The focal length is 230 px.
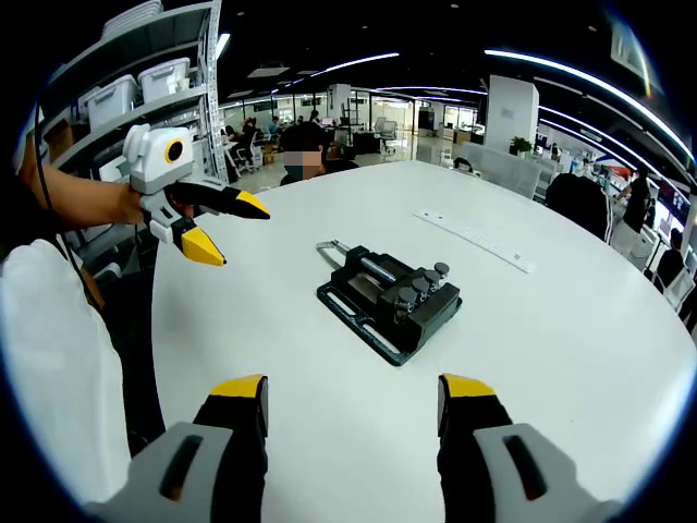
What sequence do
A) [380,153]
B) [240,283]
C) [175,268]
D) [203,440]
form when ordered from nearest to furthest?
[203,440] → [240,283] → [175,268] → [380,153]

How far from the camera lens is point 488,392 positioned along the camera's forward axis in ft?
0.246

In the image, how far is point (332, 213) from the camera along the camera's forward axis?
0.526 metres

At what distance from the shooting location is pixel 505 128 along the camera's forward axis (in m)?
3.012

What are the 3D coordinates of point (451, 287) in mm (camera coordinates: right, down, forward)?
(117, 21, 254)

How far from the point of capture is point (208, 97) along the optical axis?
67.1cm

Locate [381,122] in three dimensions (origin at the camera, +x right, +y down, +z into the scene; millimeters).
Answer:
(695, -3468, 4626)

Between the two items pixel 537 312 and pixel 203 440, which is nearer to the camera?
pixel 203 440

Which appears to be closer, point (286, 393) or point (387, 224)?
point (286, 393)

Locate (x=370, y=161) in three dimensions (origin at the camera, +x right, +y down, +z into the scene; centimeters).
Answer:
(35.4, -205.5, 406.1)

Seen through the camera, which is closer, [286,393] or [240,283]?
[286,393]

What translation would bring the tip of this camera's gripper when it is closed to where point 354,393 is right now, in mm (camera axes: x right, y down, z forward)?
(-2, 59, 74)

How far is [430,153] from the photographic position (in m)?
4.425

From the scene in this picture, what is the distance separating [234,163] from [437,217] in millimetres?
4085

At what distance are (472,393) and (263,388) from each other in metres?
0.091

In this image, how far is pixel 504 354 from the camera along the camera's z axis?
0.219 meters

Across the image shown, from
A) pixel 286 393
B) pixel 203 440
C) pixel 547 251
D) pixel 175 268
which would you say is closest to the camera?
pixel 203 440

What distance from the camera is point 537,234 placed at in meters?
0.462

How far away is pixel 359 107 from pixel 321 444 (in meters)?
6.293

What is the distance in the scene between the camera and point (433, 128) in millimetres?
4832

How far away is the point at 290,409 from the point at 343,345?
92 mm

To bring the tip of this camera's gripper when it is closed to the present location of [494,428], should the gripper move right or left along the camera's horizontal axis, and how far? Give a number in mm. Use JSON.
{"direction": "right", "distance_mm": 44}

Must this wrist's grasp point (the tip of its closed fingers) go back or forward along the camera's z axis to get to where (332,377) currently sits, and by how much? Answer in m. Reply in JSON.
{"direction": "forward", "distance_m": 0.089}

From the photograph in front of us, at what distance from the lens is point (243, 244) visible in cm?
42.5

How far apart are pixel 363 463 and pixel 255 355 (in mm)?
162

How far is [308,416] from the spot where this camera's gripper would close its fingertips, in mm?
103

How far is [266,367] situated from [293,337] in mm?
50
